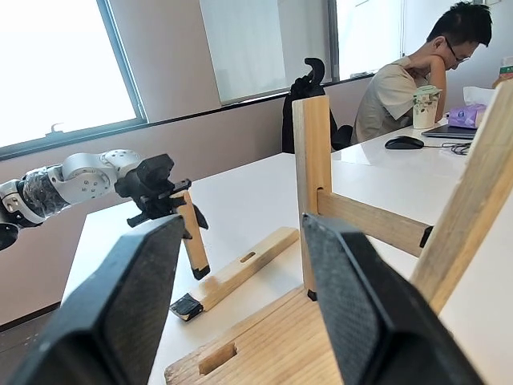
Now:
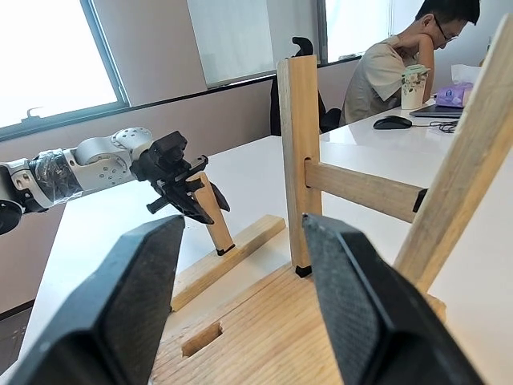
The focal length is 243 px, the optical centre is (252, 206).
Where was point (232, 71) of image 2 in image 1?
[245, 89]
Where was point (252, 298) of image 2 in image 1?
[266, 320]
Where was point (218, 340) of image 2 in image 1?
[233, 360]
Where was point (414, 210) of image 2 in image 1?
[421, 245]
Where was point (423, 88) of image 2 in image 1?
[435, 108]
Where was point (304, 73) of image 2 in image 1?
[317, 112]
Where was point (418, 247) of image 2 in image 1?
[424, 281]
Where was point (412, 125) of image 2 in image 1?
[424, 146]
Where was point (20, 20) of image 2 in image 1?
[47, 40]
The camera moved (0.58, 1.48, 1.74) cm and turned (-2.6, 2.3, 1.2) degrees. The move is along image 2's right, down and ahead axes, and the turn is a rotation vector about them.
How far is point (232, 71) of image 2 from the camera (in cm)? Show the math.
In image 1: (245, 89)
Lens distortion: small
Corrected for the turn = (245, 89) rotated by (2.6, -2.3, -1.2) degrees = (232, 75)
Parallax in y = 75 - 71 = 4 px, too small to triangulate
Depth ≈ 155.4 cm
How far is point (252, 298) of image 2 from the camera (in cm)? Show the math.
In image 1: (266, 320)
Lens distortion: small
Corrected for the turn = (266, 320) rotated by (2.6, -2.3, -1.2) degrees = (258, 306)
Parallax in y = 306 - 298 = 8 px, too small to triangulate
Depth ≈ 24.4 cm
